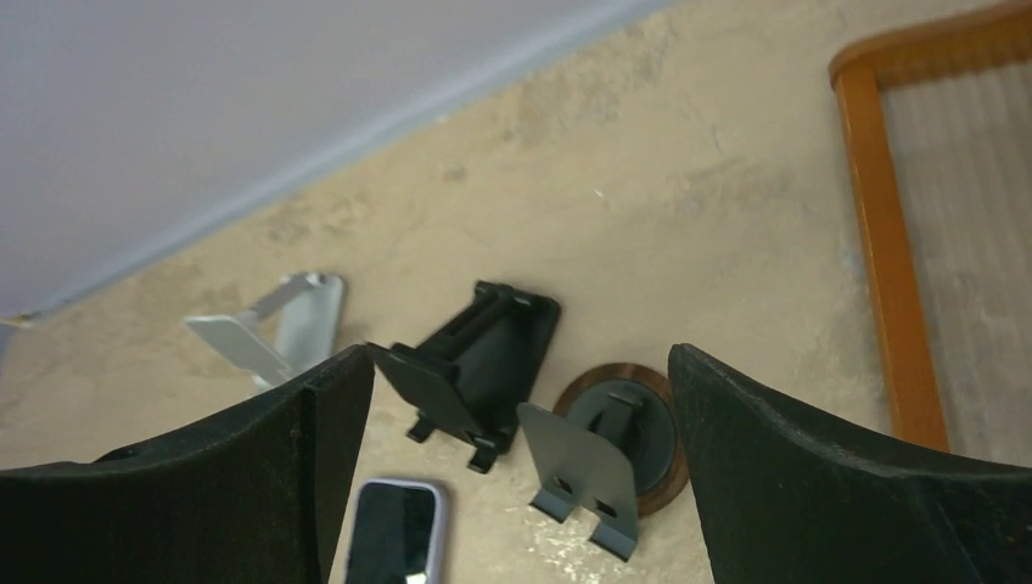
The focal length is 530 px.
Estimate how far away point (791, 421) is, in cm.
8.9
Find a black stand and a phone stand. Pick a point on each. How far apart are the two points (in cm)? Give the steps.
Black stand: pixel (453, 383), depth ≈ 28.9 cm
Phone stand: pixel (607, 453), depth ≈ 24.9 cm
Difference across the image ≈ 8.3 cm
Depth difference = 28.9 - 24.9 = 4.0 cm
Total distance = sqrt(difference across the image^2 + depth difference^2) = sqrt(8.3^2 + 4.0^2) = 9.2 cm
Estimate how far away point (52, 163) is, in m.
0.498
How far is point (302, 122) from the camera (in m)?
0.509
